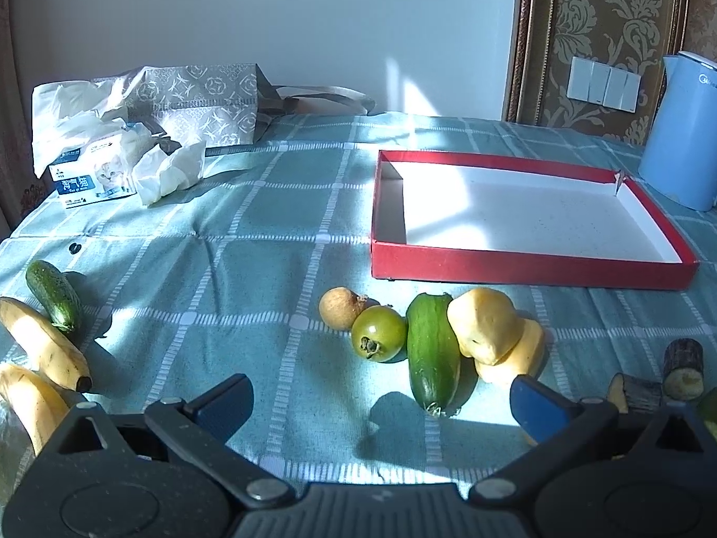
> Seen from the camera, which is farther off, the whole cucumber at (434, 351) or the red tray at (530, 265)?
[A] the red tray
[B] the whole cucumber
A
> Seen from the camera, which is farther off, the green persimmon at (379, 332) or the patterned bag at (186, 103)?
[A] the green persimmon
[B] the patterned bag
B
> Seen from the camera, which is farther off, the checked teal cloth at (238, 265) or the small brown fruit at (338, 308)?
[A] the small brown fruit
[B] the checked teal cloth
B
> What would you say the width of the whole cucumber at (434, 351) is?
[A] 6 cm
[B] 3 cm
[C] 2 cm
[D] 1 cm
B
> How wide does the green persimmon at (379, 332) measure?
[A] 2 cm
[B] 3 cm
B
